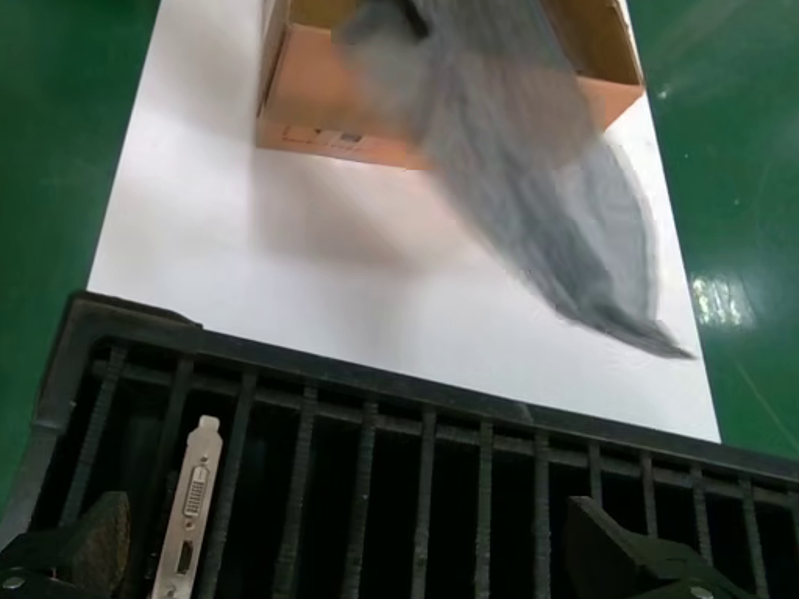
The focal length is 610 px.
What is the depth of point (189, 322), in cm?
36.3
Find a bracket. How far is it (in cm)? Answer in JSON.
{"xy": [189, 512], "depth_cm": 34.7}
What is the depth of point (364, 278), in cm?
57.0
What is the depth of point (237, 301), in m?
0.532
